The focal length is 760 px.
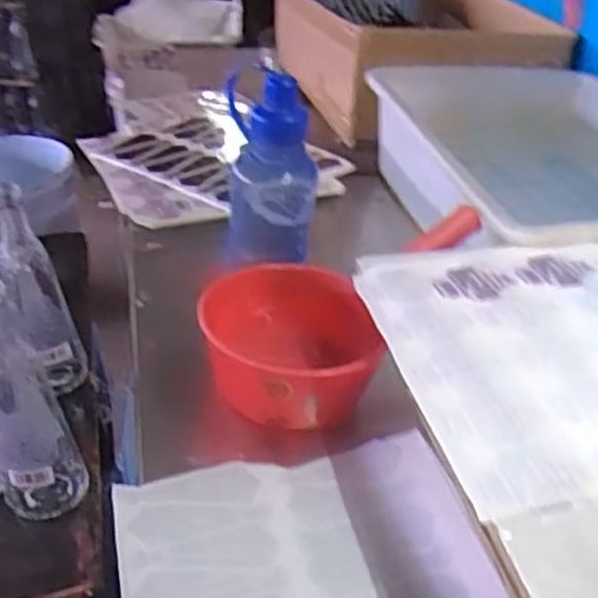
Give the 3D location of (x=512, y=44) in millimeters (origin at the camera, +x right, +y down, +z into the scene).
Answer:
(334, -399, 1216)

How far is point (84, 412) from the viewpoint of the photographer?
741 millimetres

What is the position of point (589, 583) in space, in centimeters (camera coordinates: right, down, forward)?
(16.0, 15.6, 41.0)

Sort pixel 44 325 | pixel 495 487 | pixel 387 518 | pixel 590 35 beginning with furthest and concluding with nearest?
pixel 590 35, pixel 44 325, pixel 387 518, pixel 495 487

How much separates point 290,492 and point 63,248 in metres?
0.599

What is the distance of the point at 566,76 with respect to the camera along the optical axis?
1.220m

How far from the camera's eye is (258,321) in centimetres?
75.5

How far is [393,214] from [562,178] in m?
0.260

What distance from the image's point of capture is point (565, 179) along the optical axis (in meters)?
1.127

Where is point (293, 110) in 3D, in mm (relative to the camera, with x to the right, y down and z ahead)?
(-5, -174, 710)

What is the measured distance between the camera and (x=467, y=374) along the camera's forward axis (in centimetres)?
56.1

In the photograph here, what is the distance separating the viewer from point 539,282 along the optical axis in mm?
680

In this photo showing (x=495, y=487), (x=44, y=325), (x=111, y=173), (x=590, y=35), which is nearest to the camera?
(x=495, y=487)

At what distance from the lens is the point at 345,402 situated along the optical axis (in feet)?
2.196

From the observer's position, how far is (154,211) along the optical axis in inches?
37.89

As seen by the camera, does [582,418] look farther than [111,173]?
No

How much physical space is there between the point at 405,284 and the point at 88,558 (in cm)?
35.2

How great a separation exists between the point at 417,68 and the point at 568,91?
0.239 m

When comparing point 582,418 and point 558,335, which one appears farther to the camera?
point 558,335

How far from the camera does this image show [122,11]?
2184 mm

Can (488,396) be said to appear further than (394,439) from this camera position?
No

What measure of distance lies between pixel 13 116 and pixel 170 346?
191.5cm

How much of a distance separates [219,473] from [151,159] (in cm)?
62.5
